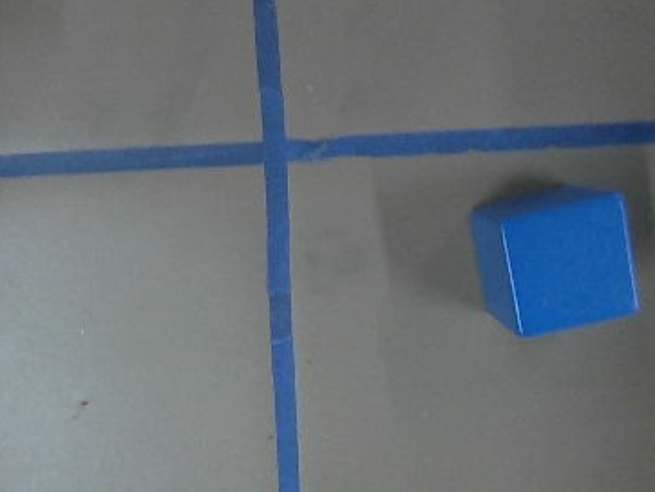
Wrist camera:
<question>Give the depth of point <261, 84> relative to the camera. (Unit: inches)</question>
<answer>14.5 in</answer>
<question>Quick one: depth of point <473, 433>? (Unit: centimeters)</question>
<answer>39.6 cm</answer>
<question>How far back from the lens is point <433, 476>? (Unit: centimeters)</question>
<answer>39.7 cm</answer>
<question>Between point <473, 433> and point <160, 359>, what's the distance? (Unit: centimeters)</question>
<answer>15.1 cm</answer>
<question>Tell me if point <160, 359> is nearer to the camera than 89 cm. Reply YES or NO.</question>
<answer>YES</answer>
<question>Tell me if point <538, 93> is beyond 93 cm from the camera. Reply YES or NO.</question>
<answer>NO</answer>
